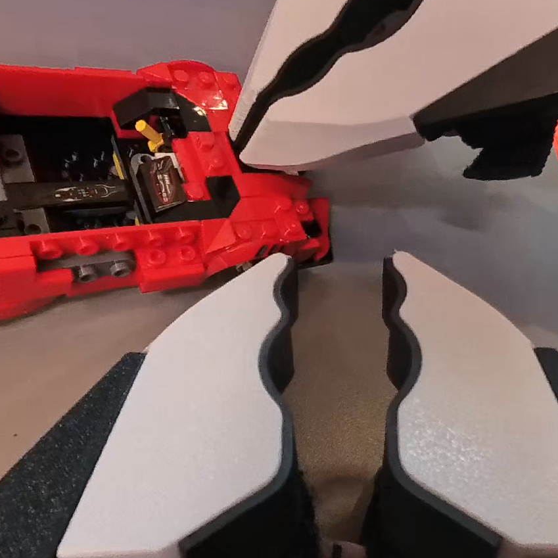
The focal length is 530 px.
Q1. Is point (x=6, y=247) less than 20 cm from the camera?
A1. yes

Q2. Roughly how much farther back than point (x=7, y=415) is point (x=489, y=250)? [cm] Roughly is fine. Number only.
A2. 9

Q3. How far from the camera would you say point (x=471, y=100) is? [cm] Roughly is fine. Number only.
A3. 12

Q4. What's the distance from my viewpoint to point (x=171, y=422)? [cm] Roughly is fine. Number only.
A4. 8

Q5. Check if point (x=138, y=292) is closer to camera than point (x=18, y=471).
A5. no

